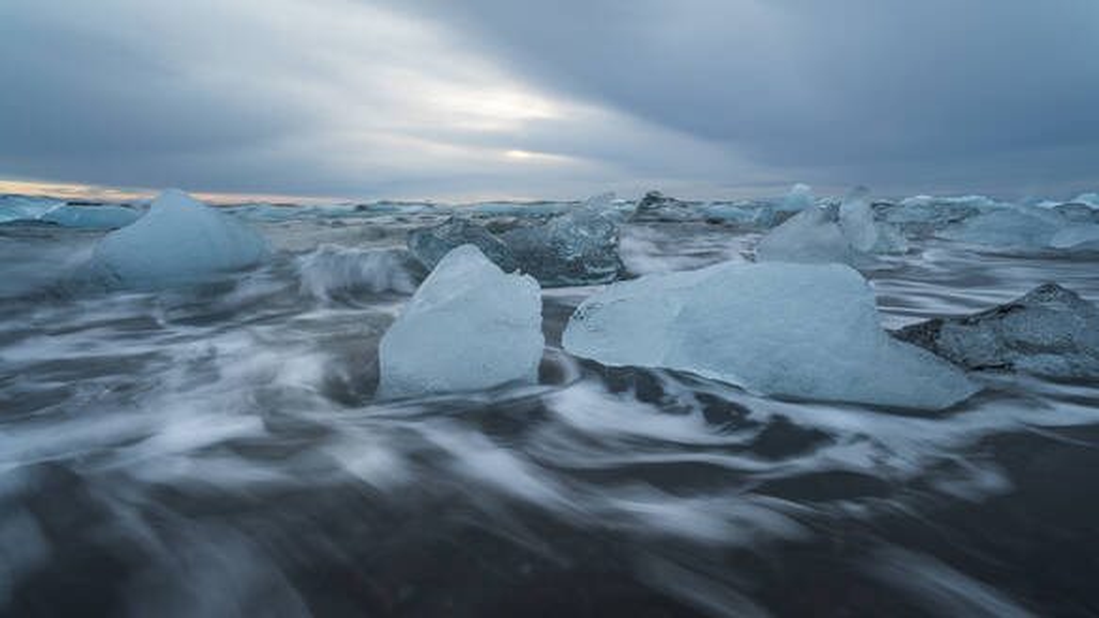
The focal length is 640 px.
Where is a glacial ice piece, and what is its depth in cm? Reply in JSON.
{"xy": [764, 334], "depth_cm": 172.3}
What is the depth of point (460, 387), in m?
1.73
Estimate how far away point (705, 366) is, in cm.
177.0
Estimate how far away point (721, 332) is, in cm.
176.4
